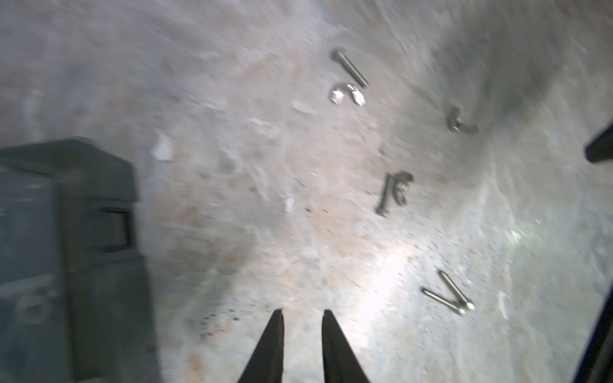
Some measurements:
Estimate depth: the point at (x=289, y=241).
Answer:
~7.2 in.
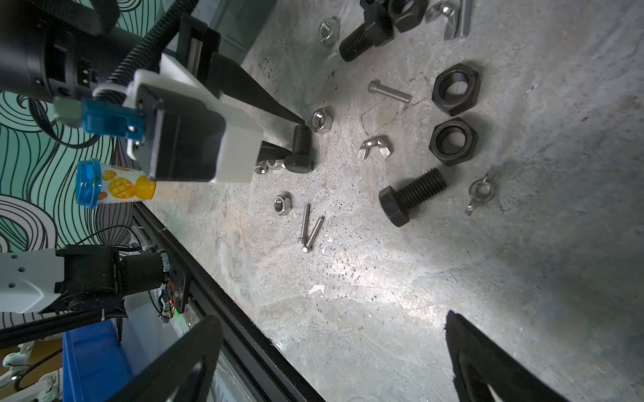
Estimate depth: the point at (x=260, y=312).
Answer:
~10.4 in.
